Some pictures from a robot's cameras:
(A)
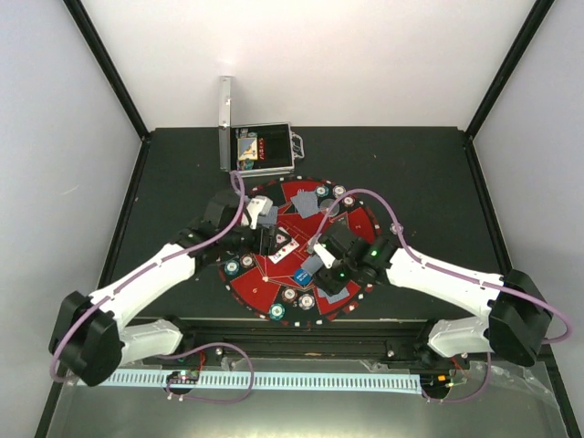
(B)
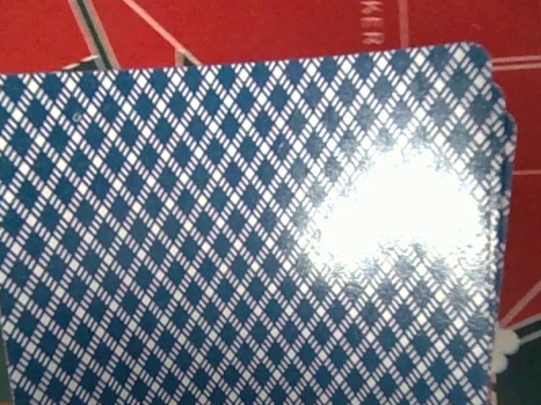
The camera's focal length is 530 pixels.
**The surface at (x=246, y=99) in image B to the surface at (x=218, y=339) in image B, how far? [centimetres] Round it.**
3

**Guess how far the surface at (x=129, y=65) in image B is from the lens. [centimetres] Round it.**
19

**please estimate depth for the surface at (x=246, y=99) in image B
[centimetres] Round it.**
6

